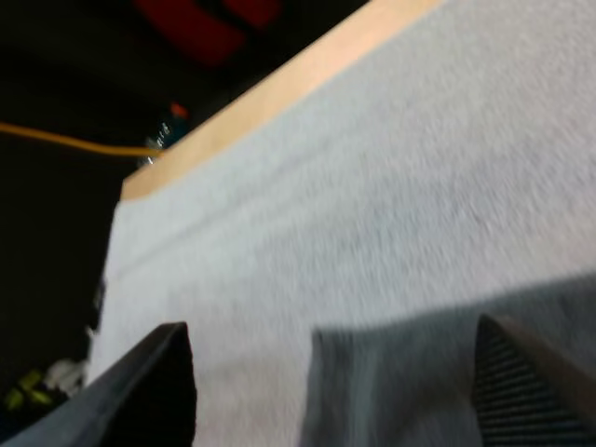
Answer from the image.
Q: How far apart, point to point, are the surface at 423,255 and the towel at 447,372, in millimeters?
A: 80 mm.
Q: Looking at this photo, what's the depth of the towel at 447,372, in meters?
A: 0.342 m.
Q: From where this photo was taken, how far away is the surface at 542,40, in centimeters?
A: 36.5 cm.
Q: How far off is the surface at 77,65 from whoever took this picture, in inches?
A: 45.6 in.
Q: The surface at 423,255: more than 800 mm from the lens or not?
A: No.
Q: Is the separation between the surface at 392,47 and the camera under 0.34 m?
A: No.
